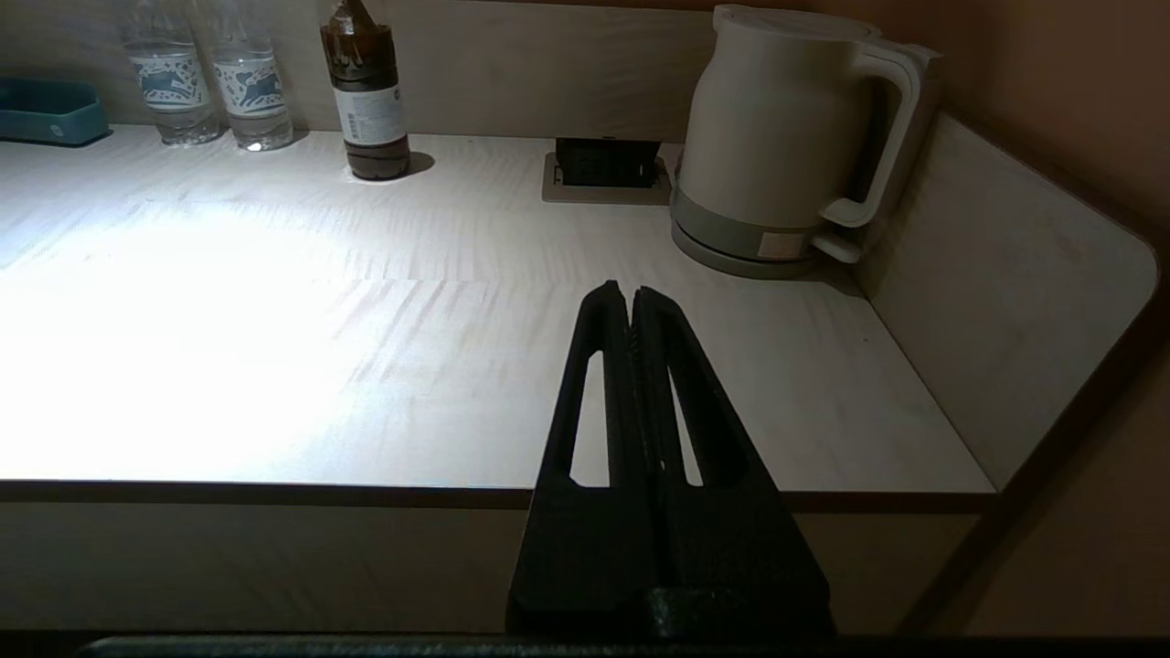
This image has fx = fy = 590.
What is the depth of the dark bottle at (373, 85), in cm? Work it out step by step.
Physical size ~ 6.0 cm
Opposite edges: (335, 93), (398, 81)
Size in the image = sqrt((398 - 335)**2 + (93 - 81)**2) = 64 px
Depth = focal length * physical size / size in the image = 590 * 6.0 / 64 = 55.3 cm
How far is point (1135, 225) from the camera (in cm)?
26.5
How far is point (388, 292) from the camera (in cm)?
46.1
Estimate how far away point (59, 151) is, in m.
0.642
